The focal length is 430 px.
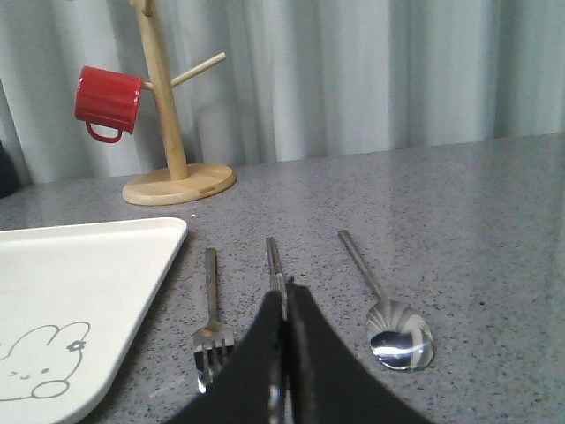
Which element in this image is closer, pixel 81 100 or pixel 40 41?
pixel 81 100

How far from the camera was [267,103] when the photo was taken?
2.097 ft

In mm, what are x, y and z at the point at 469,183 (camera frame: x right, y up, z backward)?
(217, 21, -500)

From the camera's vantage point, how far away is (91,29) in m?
0.606

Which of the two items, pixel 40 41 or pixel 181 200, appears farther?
pixel 40 41

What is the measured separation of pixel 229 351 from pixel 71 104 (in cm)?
55.1

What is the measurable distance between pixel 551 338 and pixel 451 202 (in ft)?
0.713

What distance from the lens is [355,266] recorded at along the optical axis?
1.146 ft

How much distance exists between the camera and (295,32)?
59.7cm

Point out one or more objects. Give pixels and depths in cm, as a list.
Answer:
- table (459, 221): 40.7 cm

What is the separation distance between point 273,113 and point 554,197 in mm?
373

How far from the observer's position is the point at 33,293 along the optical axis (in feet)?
1.156

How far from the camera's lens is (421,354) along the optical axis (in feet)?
0.809

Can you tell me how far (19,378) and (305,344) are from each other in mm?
248

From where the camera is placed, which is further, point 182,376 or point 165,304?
point 165,304

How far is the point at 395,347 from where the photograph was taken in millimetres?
246

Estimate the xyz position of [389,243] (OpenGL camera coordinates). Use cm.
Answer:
(9.6, -3.6, -37.8)

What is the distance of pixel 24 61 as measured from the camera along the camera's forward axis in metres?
0.634
